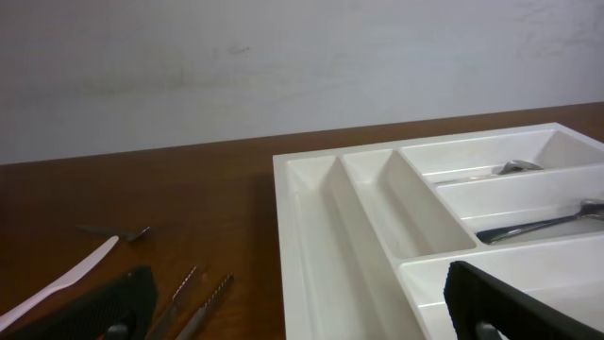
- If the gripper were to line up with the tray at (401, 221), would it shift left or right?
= right
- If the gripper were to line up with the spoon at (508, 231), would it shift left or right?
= right
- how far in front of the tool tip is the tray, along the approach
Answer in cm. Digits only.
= 23.7
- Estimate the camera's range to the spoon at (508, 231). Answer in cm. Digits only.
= 34.0
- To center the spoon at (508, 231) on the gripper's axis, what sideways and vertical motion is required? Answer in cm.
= right 23.0, down 13.8
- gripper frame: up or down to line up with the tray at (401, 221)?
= down
